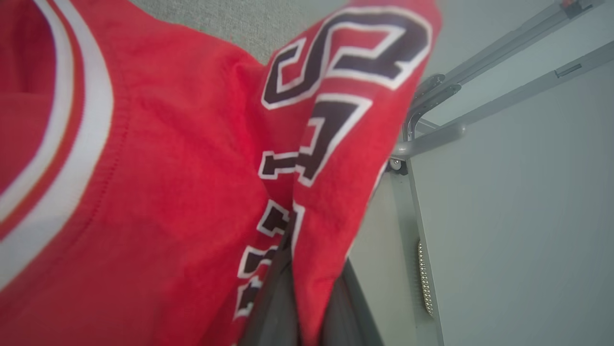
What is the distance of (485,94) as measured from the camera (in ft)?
1.916

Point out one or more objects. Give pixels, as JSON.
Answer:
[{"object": "garment", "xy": [182, 182]}]

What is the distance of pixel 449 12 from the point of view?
50.0 centimetres

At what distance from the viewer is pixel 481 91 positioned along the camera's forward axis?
59.6cm

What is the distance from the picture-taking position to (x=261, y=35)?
183 millimetres

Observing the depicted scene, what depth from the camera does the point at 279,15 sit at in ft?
0.659
